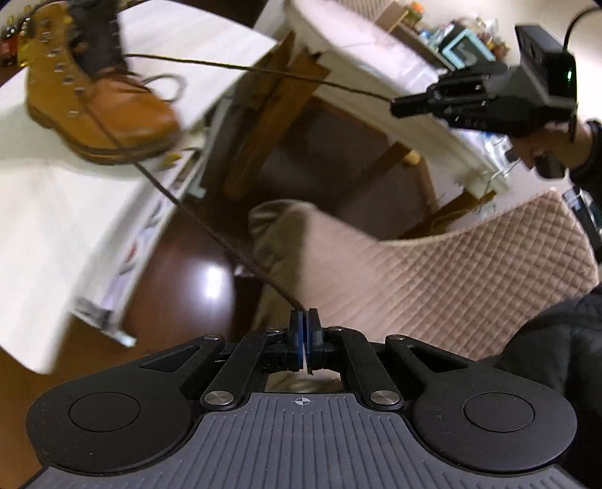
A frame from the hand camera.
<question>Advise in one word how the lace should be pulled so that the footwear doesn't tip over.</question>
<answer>Gently</answer>
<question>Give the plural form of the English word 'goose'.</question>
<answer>Geese</answer>
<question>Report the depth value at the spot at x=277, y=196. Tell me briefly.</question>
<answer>Its depth is about 1221 mm.</answer>
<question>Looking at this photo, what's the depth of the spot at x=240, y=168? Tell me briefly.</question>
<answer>Approximately 974 mm.</answer>
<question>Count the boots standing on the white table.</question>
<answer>One boot</answer>
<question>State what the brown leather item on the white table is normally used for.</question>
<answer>It is worn on the foot to protect it while walking.</answer>
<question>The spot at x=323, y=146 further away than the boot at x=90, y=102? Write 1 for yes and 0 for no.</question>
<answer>1</answer>
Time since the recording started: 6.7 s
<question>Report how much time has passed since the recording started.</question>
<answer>6.7 s have passed since the recording started.</answer>
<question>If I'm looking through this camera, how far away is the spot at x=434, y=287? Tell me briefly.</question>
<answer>Roughly 694 mm.</answer>
